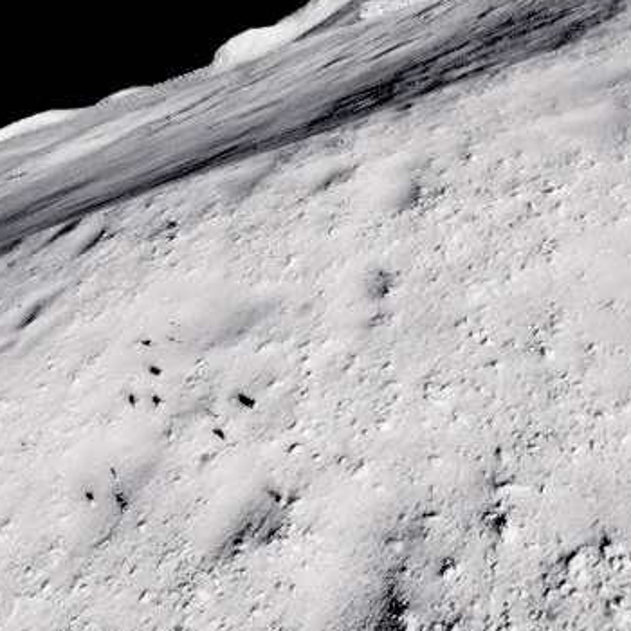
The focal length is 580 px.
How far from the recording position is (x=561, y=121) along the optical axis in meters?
6.46

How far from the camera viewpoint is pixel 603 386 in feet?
12.5

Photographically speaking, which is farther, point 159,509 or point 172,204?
point 172,204

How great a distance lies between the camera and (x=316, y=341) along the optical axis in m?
4.98

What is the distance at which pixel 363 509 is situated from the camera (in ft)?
12.1

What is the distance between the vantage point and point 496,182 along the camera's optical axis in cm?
589

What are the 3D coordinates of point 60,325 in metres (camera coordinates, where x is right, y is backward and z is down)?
(-2.80, -6.17, 0.09)

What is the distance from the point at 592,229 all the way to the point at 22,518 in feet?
16.9

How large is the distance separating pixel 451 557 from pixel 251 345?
2.50 metres

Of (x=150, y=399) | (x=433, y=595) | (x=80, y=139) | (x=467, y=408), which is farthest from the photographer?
(x=80, y=139)

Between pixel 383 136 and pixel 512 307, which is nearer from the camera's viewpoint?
pixel 512 307

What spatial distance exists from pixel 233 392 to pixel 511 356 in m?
2.18

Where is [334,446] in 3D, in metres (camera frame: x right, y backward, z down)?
(0.12, -4.13, 0.89)

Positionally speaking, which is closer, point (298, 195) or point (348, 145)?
point (298, 195)

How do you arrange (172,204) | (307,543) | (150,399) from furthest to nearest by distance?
1. (172,204)
2. (150,399)
3. (307,543)

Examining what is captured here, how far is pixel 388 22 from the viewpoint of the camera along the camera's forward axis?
22.7m

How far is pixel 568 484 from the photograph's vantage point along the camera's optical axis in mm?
3420

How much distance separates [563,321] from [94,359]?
4184mm

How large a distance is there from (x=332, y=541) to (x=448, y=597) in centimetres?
73

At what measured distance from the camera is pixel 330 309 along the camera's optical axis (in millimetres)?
5221

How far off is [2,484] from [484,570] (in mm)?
3816

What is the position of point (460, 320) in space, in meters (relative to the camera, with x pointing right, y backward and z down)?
(1.13, -4.66, 0.02)

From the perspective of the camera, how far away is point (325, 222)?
6.20 m
